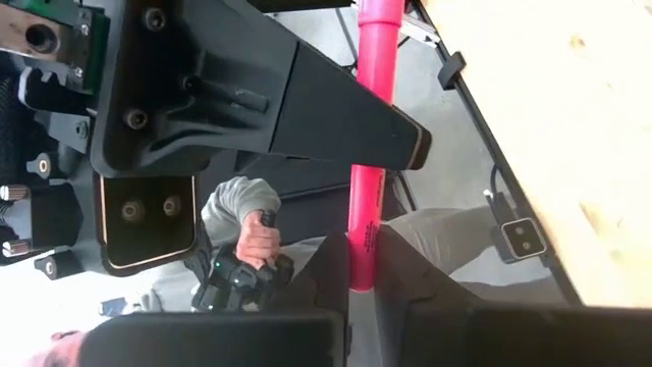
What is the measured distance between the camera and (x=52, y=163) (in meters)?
0.11

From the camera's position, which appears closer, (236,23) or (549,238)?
(236,23)

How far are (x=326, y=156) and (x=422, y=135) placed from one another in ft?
0.08

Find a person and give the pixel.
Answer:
[245,229]

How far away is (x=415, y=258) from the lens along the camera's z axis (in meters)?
0.08

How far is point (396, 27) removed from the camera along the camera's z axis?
0.272 feet

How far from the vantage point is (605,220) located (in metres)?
0.32

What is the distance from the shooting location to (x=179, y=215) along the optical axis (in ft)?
0.47

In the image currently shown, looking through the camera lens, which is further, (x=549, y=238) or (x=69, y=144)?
(x=549, y=238)

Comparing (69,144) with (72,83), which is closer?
(72,83)

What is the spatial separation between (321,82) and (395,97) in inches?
94.77

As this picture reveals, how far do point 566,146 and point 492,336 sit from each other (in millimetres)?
393

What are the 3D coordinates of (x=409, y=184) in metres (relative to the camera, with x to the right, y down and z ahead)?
(0.629, -0.010, 2.407)

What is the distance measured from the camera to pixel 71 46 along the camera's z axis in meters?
0.08

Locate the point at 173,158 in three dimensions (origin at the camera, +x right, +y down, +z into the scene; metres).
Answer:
(-0.043, -0.008, 0.095)

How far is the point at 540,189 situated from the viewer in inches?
15.31

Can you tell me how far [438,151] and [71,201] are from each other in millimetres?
2033

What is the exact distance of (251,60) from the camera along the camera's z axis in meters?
0.08
